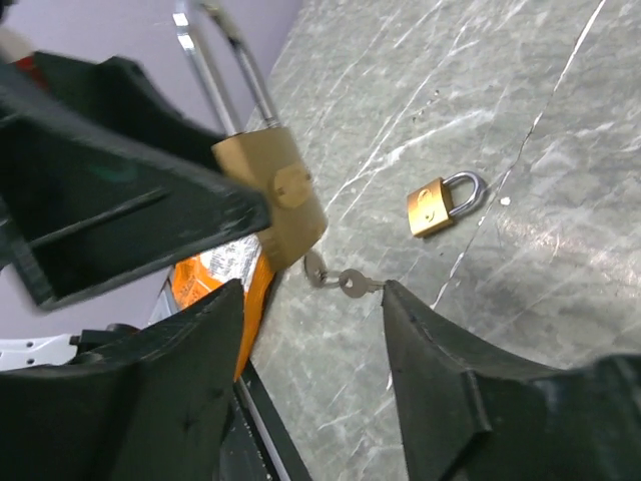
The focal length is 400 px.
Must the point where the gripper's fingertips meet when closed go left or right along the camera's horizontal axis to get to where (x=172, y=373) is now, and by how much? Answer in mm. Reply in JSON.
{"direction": "left", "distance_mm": 27}

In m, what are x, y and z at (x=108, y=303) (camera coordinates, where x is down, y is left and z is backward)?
(0.116, 0.396, -0.705)

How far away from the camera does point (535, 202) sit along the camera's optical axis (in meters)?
0.237

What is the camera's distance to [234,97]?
0.671m

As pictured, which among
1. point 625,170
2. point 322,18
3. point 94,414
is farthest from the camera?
point 322,18

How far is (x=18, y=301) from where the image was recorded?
0.623 m

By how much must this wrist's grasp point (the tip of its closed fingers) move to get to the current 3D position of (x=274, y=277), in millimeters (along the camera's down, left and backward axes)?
(25, 55, -297)

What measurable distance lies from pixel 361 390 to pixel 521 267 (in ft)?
0.490

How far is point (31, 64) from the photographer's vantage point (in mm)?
164

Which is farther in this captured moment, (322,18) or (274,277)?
(322,18)

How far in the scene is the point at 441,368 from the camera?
73mm

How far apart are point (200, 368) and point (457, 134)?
266 mm

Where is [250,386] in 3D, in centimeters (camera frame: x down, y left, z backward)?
(16.0, 8.3, -42.5)

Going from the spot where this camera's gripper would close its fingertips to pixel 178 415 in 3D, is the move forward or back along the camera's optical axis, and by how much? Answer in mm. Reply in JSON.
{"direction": "back", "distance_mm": 65}

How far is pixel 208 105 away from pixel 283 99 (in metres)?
0.158

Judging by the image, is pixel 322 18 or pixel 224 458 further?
pixel 322 18

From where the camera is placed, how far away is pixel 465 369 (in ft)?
0.221

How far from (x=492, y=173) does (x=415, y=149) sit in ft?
0.268

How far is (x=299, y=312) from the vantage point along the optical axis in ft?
1.281

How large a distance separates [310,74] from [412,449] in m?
0.516

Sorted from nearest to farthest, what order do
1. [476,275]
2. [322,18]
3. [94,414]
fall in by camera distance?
[94,414]
[476,275]
[322,18]

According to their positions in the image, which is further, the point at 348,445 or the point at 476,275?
the point at 348,445

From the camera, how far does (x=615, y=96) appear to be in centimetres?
21.8

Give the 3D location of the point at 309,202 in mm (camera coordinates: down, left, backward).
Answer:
(-15, 7, -164)

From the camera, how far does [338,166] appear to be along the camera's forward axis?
1.359ft

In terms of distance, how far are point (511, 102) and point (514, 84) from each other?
14 mm

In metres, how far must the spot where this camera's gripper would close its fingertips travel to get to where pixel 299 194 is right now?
0.037
